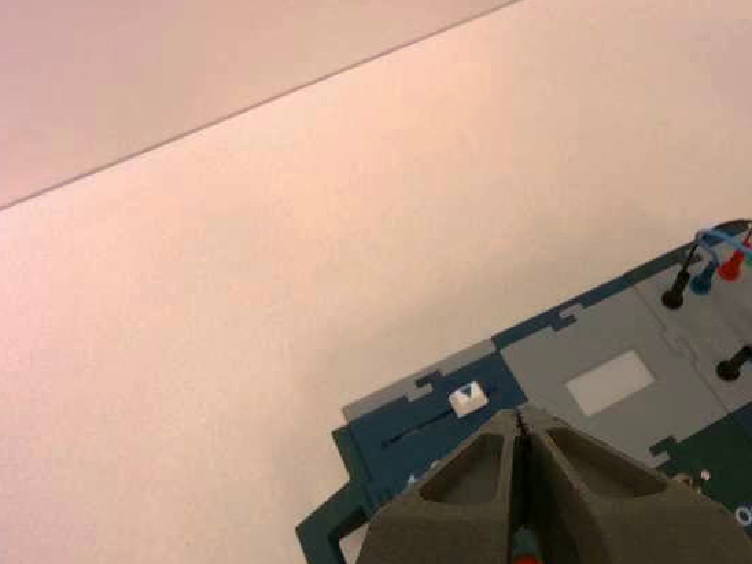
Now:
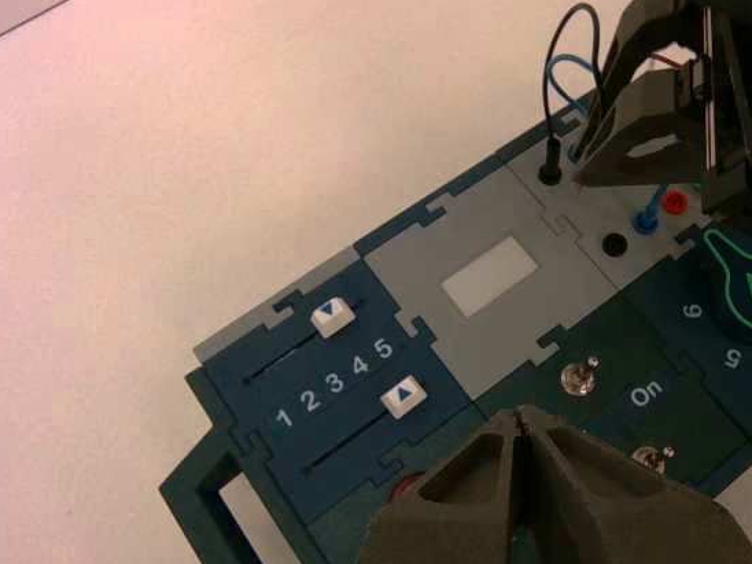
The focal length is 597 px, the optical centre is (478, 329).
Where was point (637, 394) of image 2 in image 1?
[741, 513]
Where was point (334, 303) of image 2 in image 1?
[473, 387]
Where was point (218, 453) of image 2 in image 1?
[352, 506]
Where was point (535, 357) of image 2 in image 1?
[647, 463]
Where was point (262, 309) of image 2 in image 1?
[407, 382]
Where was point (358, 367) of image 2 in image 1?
hidden
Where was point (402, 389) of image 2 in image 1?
hidden
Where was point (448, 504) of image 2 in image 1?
on the gripper
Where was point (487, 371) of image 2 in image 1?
hidden
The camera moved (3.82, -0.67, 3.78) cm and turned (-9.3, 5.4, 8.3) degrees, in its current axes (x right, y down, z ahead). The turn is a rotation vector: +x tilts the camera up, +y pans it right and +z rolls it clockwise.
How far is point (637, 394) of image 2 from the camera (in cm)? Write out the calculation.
Same point in image 1: (741, 513)
Lens distortion: small
With the camera's turn undone = (741, 513) rotated by (9.3, -5.4, -8.3) degrees = (685, 374)
Shift in x = 685 - 637 = 48 px
Pixels from centre = 685 - 478 = 207 px
Depth = (focal length * move right - pixels from centre * move ahead) / shift = (597 * 3.82 - 207 * 3.78) / 48 = (2280.54 - 782.46) / 48 = 1498.08 / 48 = 31.2 cm
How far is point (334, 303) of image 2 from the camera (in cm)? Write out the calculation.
Same point in image 1: (473, 387)
Lens distortion: small
With the camera's turn undone = (473, 387) rotated by (9.3, -5.4, -8.3) degrees = (418, 294)
Shift in x = 418 - 334 = 84 px
Pixels from centre = 418 - 478 = -60 px
Depth = (focal length * move right - pixels from centre * move ahead) / shift = (597 * 3.82 - (-60) * 3.78) / 84 = (2280.54 - (-226.8)) / 84 = 2507.34 / 84 = 29.8 cm
